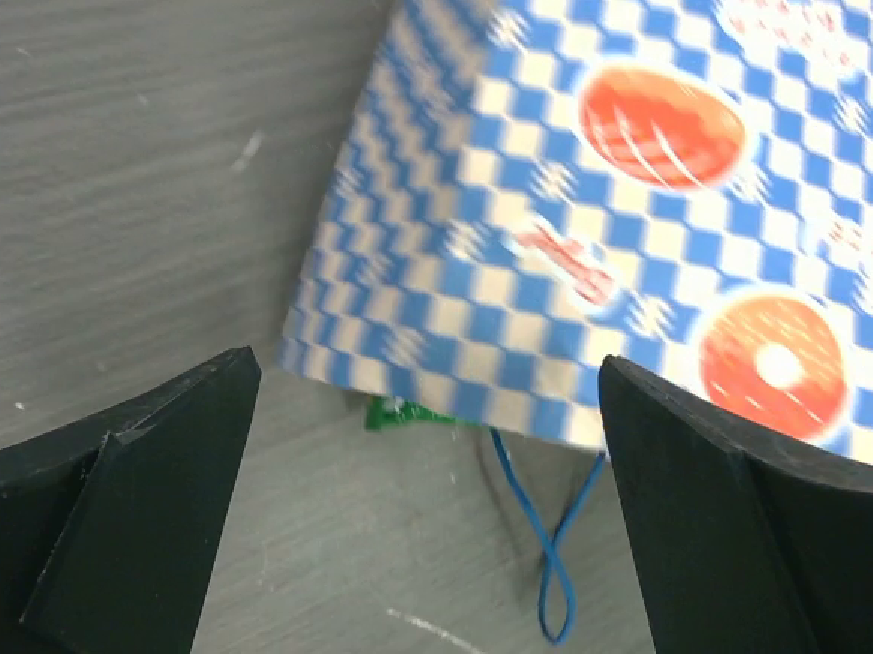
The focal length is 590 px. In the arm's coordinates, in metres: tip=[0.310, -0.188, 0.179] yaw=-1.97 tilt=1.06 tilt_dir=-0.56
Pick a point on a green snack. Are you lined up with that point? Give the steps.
Green snack: at (389, 410)
Going straight down, the gripper lands at: (407, 366)
Error right in the image ≈ 0.019 m, ignoring height (the point only appears left of the landing spot because of the viewpoint)
Error up in the image ≈ -0.016 m
Image right, in the arm's axes = (cos(yaw), sin(yaw)) = (cos(-1.97), sin(-1.97)) = (-0.389, -0.921)
Image up, in the arm's axes = (-sin(yaw), cos(yaw)) = (0.921, -0.389)
Move = error right * image right + error up * image up = 0.019 * (-0.389, -0.921) + (-0.016) * (0.921, -0.389) = (-0.022, -0.011) m
Target = tip + move = (0.310, -0.188) + (-0.022, -0.011) = (0.288, -0.199) m
Distance to move = sqrt((-0.022)^2 + (-0.011)^2) = 0.025 m
Lined up (within 0.02 m)? 0.025 >= 0.02, so no
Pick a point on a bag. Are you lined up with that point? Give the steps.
Bag: at (632, 144)
Going straight down, the gripper lands at: (407, 366)
Error right in the image ≈ 0.063 m
Error up in the image ≈ 0.066 m
Image right, in the arm's axes = (cos(yaw), sin(yaw)) = (cos(-1.97), sin(-1.97)) = (-0.389, -0.921)
Image up, in the arm's axes = (-sin(yaw), cos(yaw)) = (0.921, -0.389)
Move = error right * image right + error up * image up = 0.063 * (-0.389, -0.921) + 0.066 * (0.921, -0.389) = (0.036, -0.084) m
Target = tip + move = (0.310, -0.188) + (0.036, -0.084) = (0.346, -0.272) m
Distance to move = sqrt(0.036^2 + (-0.084)^2) = 0.091 m
Lined up (within 0.02 m)? 0.091 >= 0.02, so no
